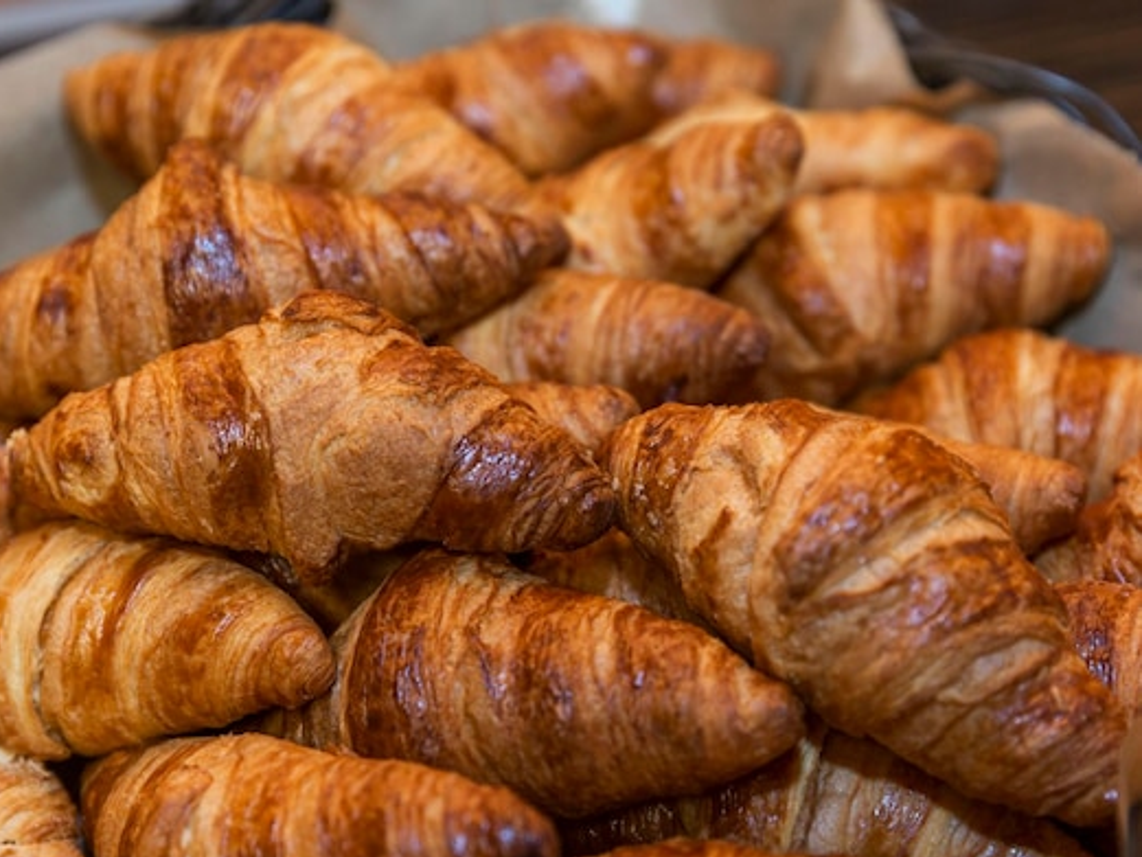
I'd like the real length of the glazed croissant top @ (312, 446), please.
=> I'd guess 12.6 cm.
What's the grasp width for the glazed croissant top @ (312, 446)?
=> Approximately 6.1 cm.
